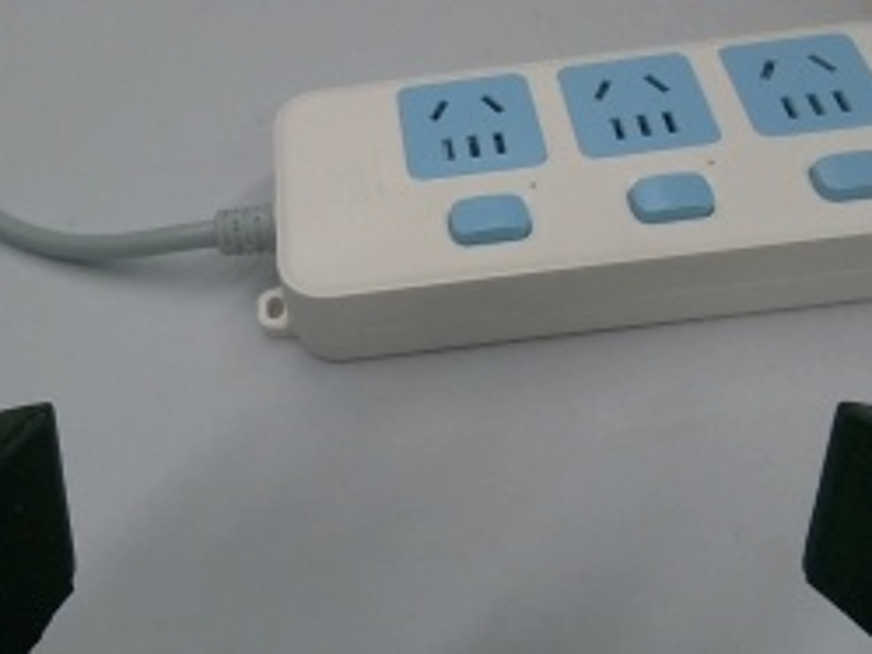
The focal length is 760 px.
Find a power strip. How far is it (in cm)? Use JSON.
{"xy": [754, 173], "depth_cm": 17.6}
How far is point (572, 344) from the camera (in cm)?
19.3
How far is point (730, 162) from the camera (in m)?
0.178
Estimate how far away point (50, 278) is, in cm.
21.8
